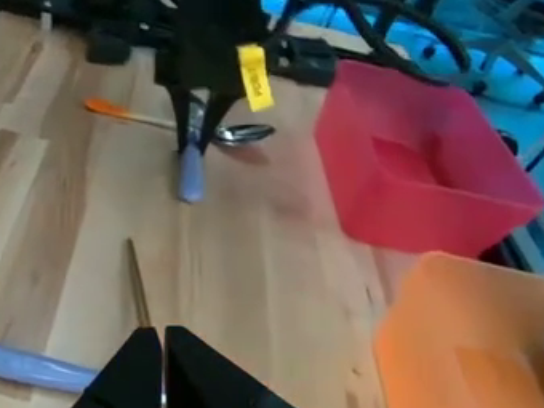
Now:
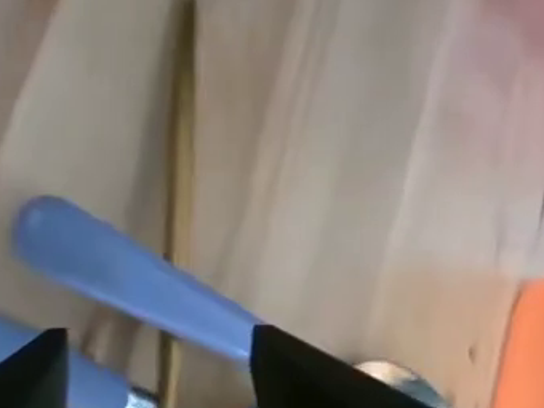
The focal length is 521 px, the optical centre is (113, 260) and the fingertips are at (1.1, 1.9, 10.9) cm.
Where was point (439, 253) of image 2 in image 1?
[305, 324]
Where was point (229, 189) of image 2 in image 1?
[168, 310]
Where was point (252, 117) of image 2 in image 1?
[171, 280]
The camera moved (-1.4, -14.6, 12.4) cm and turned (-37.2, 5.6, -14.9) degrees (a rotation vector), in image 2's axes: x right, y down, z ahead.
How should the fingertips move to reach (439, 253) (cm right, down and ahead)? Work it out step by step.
Match in image 1: (305, 324)
Lens distortion: small
Without the rotation = (305, 324) rotated by (37.2, -5.6, 14.9) degrees = (289, 14)
Shift in y = 14 − 253 = -239 px
Pixels from centre = 14 − 260 = -246 px
Depth = (focal length × move down − pixels from centre × move ahead) ÷ shift = (521 × (-14.6) − (-246) × 12.4) ÷ (-239) = (-7606.6 − (-3050.4)) ÷ (-239) = -4556.2 ÷ (-239) = 19.1 cm
Right of the camera ≈ 12.1 cm
Down from the camera ≈ -0.2 cm
From the fingertips = (right, down, depth) − fingertips = (12.1, -0.2, 19.1) − (1.1, 1.9, 10.9) = (11.0, -2.1, 8.2) cm
Would closing now pinch that exact spot? no
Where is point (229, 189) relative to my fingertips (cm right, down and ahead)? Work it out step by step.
Match in image 1: (168, 310)
Lens distortion: small
Without the rotation = (168, 310) rotated by (37.2, -5.6, 14.9) degrees = (153, -48)
Shift in y = -48 − 189 = -237 px
Pixels from centre = -48 − 260 = -308 px
Depth = (focal length × move down − pixels from centre × move ahead) ÷ shift = (521 × (-14.6) − (-308) × 12.4) ÷ (-237) = (-7606.6 − (-3819.2)) ÷ (-237) = -3787.4 ÷ (-237) = 16.0 cm
Right of the camera = (x − centre x) × depth ÷ focal length = (229 − 113) × 16.0 ÷ 521 = 3.6 cm
Down from the camera = (y − centre y) × depth ÷ focal length = (189 − 260) × 16.0 ÷ 521 = -2.2 cm
From the fingertips = (right, down, depth) − fingertips = (3.6, -2.2, 16.0) − (1.1, 1.9, 10.9) = (2.5, -4.1, 5.1) cm
Would closing now pinch that exact spot? no
